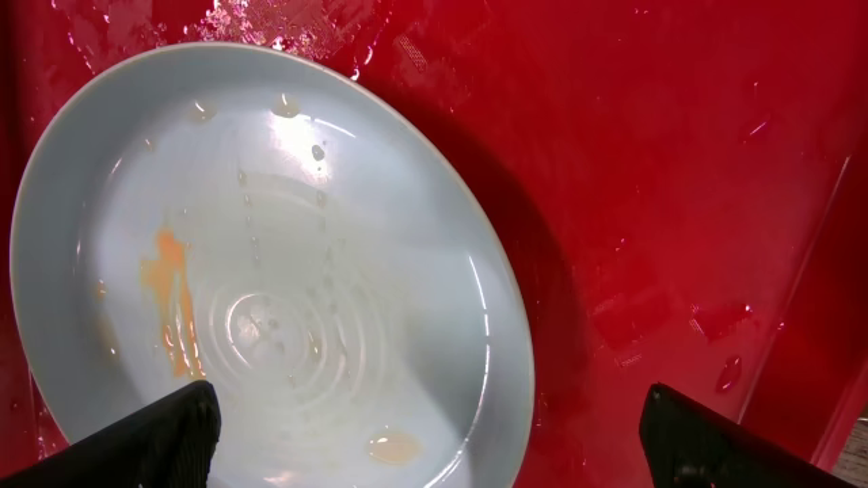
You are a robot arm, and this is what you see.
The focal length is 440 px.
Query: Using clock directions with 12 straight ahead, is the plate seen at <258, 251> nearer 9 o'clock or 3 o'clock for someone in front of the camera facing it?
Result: 3 o'clock
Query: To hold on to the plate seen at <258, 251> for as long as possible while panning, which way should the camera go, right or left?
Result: left
